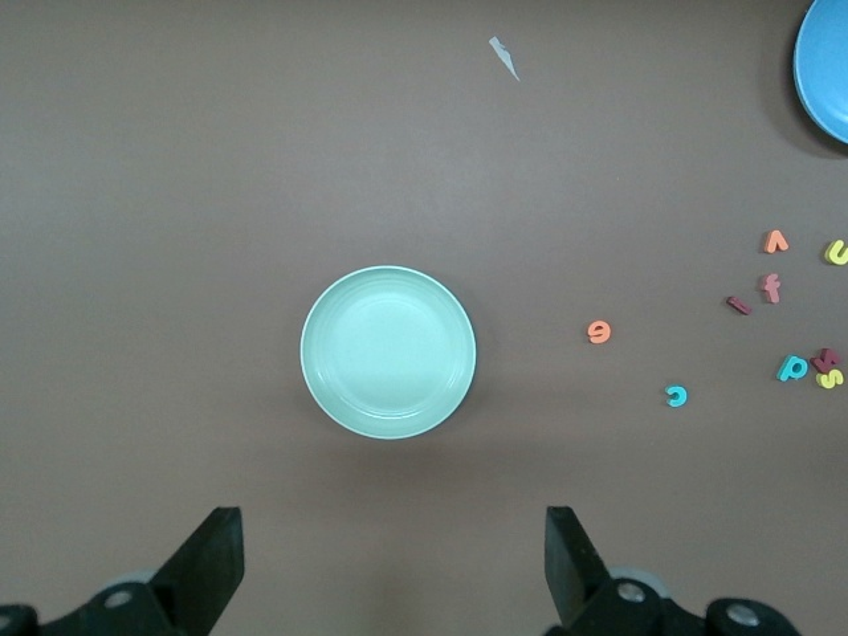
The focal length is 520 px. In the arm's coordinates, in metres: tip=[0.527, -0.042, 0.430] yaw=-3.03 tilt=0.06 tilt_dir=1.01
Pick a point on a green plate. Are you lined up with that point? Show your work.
Green plate: at (387, 341)
Where the gripper would land: (434, 326)
Offset right in the image ~ -0.054 m
Offset up in the image ~ -0.016 m
Image right, in the arm's axes = (cos(yaw), sin(yaw)) = (cos(-3.03), sin(-3.03)) = (-0.994, -0.111)
Image up, in the arm's axes = (-sin(yaw), cos(yaw)) = (0.111, -0.994)
Move = offset right * image right + offset up * image up = -0.054 * (-0.994, -0.111) + (-0.016) * (0.111, -0.994) = (0.052, 0.022) m
Goal = tip + move = (0.527, -0.042) + (0.052, 0.022) = (0.579, -0.020) m
Length of the move = sqrt(0.052**2 + 0.022**2) = 0.056 m
Lined up (within 0.02 m)? 0.056 >= 0.02, so no
